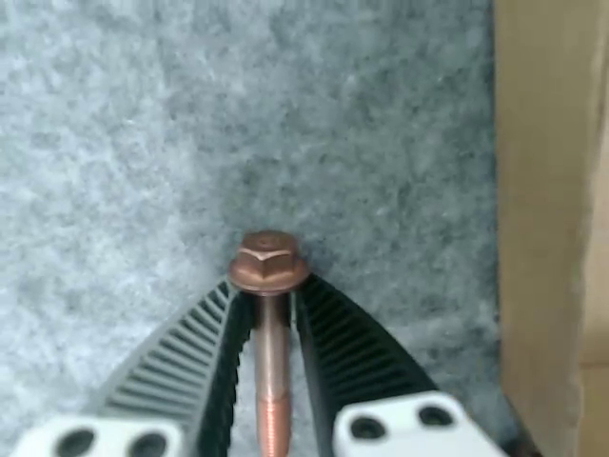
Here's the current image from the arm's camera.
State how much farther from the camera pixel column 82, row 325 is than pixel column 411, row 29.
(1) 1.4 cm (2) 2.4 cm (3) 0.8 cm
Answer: 2
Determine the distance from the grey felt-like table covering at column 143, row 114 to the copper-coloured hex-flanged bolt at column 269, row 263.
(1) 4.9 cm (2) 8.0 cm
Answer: 1
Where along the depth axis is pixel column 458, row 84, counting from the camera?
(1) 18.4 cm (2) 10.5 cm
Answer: 2
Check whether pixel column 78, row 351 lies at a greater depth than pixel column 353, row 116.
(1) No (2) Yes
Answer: 2
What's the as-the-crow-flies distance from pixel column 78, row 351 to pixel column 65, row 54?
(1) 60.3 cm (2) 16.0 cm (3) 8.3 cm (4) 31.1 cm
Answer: 3
